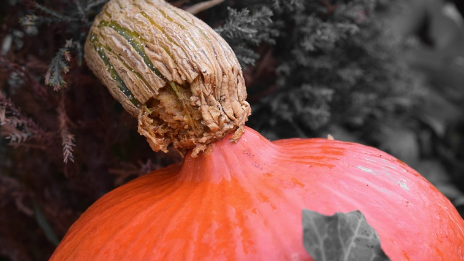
the pumpkin stem at (168,71) distance from the pumpkin at (230,236)	8 centimeters.
the point at (368,247) distance from the point at (317,62)	20 centimeters.
the point at (282,71) distance from the point at (209,146)	14 centimeters.
closest between the pumpkin at (230,236) and the point at (317,62)	The pumpkin at (230,236).
